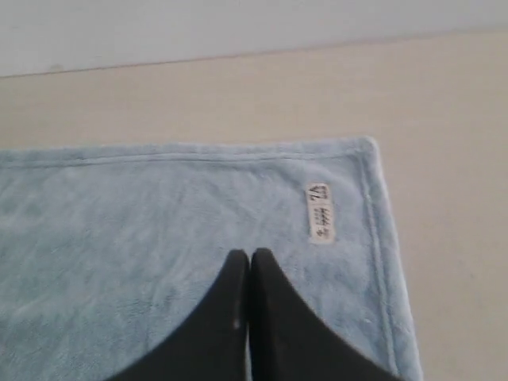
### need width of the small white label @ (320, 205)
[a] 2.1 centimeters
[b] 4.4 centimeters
[a]

